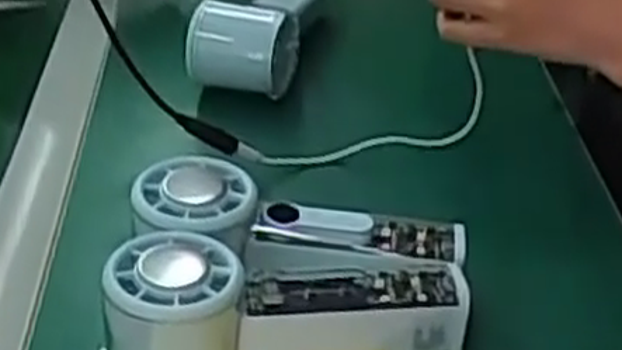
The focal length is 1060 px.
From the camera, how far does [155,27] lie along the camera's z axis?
30.91 inches

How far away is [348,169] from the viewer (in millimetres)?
611

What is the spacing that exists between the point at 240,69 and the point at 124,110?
76 millimetres

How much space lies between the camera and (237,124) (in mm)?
669

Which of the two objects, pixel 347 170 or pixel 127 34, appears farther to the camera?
pixel 127 34

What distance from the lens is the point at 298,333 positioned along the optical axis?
0.445 metres

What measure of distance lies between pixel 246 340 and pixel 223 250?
0.127 ft

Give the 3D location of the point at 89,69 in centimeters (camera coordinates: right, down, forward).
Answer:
(-16.7, -7.9, 79.6)

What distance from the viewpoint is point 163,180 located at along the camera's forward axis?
1.581ft

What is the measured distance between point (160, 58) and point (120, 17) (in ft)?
0.142

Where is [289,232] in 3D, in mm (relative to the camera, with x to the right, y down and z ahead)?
(-10, 26, 485)

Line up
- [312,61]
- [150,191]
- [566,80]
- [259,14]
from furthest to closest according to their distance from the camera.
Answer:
[312,61] > [259,14] > [566,80] > [150,191]

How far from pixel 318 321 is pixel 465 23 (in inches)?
8.33

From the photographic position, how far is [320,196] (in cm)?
61.6

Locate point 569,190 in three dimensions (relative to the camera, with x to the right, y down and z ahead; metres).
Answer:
(0.149, 0.009, 0.619)

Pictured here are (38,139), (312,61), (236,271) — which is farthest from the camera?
(38,139)

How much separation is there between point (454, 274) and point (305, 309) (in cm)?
7.0

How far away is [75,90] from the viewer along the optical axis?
81.5cm

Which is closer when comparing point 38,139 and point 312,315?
point 312,315

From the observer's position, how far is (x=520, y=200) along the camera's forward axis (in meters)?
0.615

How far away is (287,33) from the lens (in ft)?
2.193

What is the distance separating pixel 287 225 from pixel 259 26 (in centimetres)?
20.1
